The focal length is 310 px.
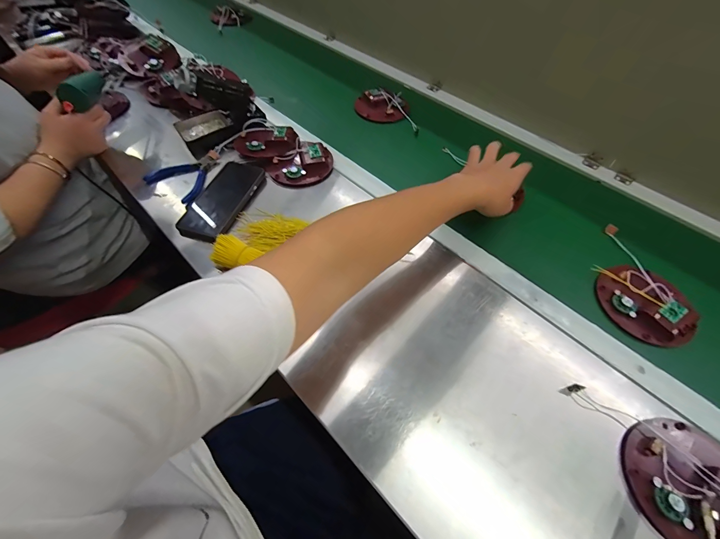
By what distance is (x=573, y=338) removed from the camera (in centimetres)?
39.9

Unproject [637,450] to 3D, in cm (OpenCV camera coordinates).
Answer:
(30.3, 19.8, 33.5)

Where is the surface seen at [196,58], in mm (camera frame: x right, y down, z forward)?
(-383, -495, 718)

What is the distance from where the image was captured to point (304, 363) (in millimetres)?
488

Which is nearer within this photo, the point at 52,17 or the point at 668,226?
the point at 668,226

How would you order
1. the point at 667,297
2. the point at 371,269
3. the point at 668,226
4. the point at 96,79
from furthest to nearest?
the point at 668,226
the point at 96,79
the point at 667,297
the point at 371,269

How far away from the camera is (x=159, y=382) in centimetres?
15.3

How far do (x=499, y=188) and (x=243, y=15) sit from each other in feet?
3.351

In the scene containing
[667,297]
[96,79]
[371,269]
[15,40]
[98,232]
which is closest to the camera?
[371,269]

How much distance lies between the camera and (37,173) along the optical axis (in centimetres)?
53.4

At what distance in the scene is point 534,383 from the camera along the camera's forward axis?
381mm

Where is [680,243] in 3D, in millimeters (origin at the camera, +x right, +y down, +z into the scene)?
(798, -65, 764)

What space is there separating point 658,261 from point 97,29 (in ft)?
5.193

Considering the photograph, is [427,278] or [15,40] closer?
[427,278]

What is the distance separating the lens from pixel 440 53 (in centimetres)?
85.7

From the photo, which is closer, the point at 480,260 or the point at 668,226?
the point at 480,260

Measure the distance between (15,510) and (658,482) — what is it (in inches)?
18.83

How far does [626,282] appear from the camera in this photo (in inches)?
17.16

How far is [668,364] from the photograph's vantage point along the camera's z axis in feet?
2.769

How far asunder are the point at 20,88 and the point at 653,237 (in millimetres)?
1516

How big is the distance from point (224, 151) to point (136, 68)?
1.099ft

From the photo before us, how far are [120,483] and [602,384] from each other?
46.4 cm

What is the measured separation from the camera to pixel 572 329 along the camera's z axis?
407 millimetres
